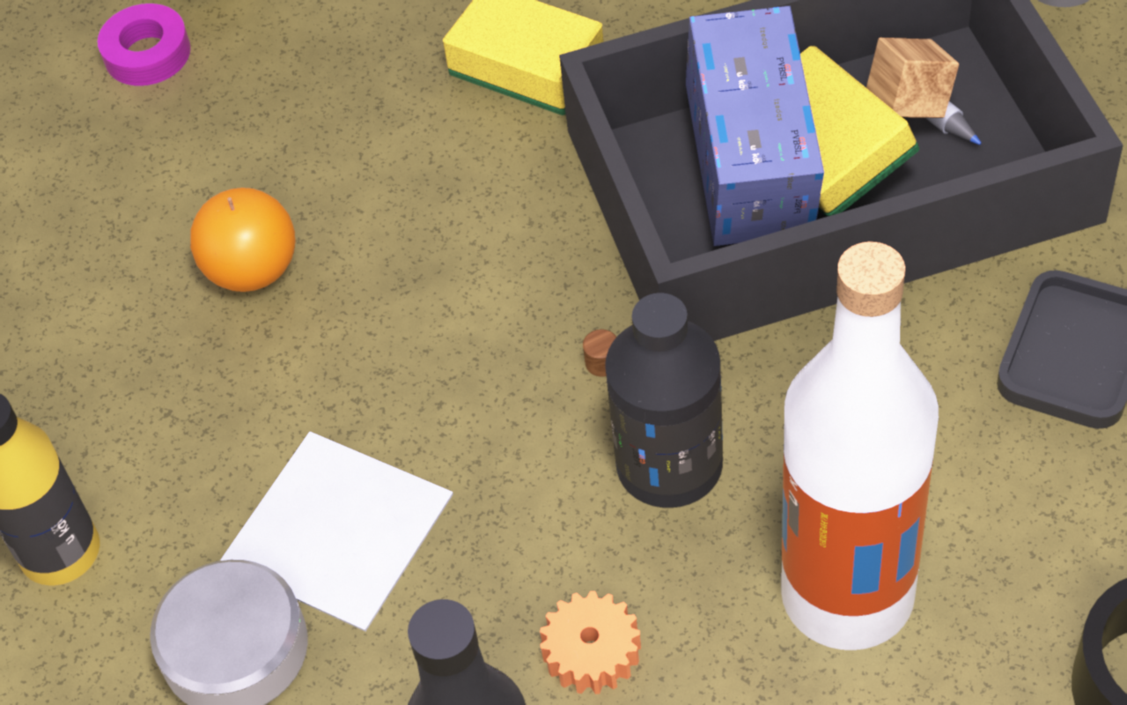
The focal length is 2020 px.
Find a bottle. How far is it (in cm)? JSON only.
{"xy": [857, 465], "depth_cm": 98.4}
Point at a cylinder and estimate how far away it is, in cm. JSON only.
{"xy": [597, 351], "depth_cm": 124.4}
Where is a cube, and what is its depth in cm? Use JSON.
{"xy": [912, 77], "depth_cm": 129.2}
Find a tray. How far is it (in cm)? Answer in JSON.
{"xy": [1069, 351], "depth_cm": 123.9}
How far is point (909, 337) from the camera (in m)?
1.26
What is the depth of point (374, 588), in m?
1.18
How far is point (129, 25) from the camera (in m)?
1.45
